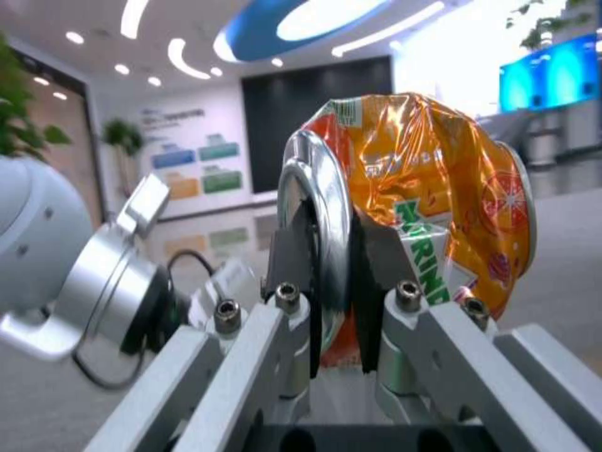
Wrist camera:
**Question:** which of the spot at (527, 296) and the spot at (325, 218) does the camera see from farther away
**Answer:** The spot at (527, 296)

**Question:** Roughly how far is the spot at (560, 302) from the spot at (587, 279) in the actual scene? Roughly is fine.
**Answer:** 24 cm

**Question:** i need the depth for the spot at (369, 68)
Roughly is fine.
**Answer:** 549 cm

